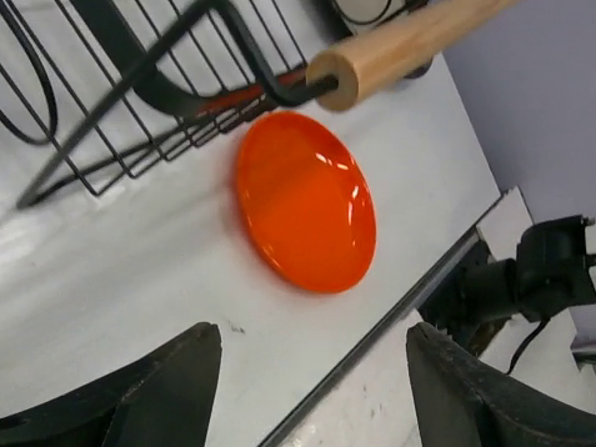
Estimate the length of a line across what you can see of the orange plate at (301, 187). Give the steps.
Real span ≈ 15.1 cm
Edges: (272, 114), (339, 292)
Span in pixels = √((339 - 272)² + (292 - 114)²) = 190 px
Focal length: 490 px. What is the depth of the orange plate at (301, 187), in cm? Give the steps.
Distance from the camera = focal length × real span / span in pixels = 490 × 15.1 / 190 = 38.9 cm
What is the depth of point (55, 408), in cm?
8.3
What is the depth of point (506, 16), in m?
0.68
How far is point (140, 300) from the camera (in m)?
0.28
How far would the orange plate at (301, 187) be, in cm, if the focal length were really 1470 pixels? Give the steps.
Distance from the camera = focal length × real span / span in pixels = 1470 × 15.1 / 190 = 116.8 cm
